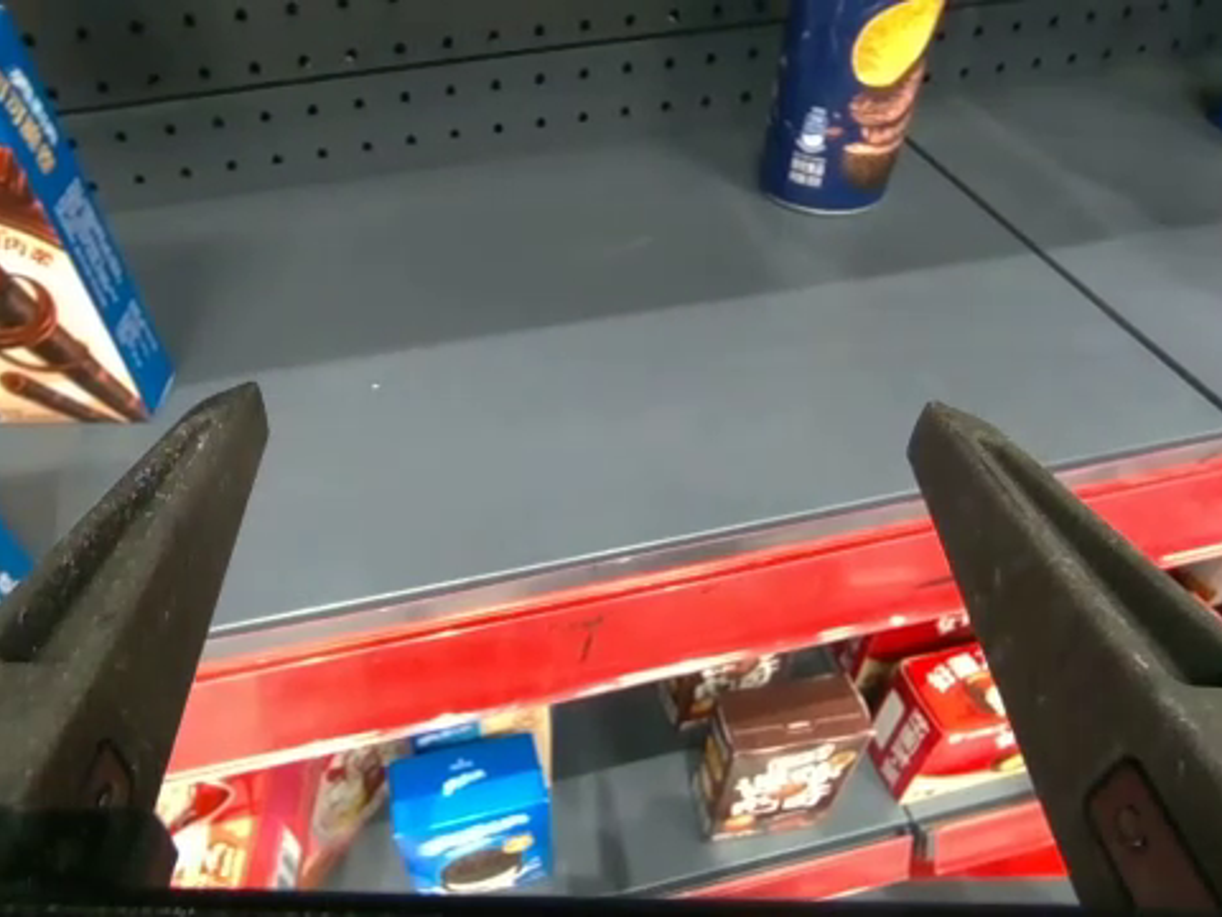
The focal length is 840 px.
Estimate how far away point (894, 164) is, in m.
0.401
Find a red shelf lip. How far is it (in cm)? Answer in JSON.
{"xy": [314, 686], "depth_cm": 27.1}
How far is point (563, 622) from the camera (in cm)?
28.1
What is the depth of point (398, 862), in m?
0.579
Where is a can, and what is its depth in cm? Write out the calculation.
Pixel: (859, 39)
Edges: (776, 85), (909, 113)
Size in the image = sqrt((909 - 776)^2 + (113 - 85)^2) = 136 px
Real size: about 6.0 cm
Depth = focal length * real size / size in the image = 840 * 6.0 / 136 = 37.1 cm
